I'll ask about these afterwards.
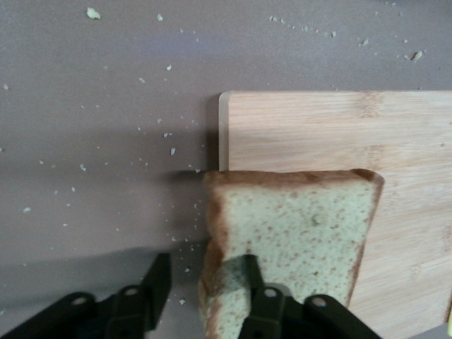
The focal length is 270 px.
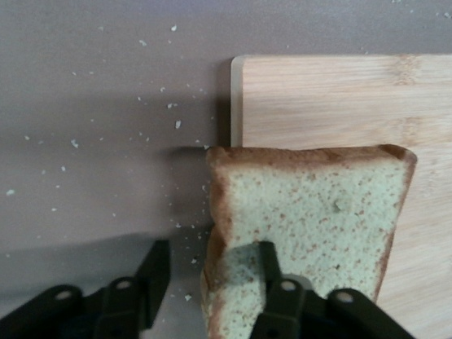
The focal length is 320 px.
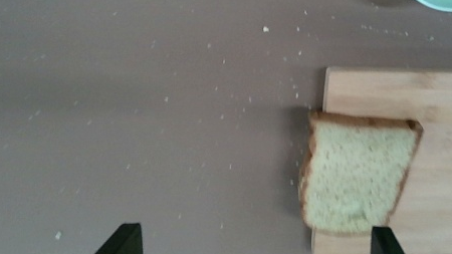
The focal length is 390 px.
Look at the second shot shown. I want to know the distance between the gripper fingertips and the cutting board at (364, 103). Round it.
0.12m.
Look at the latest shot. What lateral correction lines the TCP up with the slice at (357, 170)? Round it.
0.09m to the right.
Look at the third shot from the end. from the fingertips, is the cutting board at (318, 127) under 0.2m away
Yes.
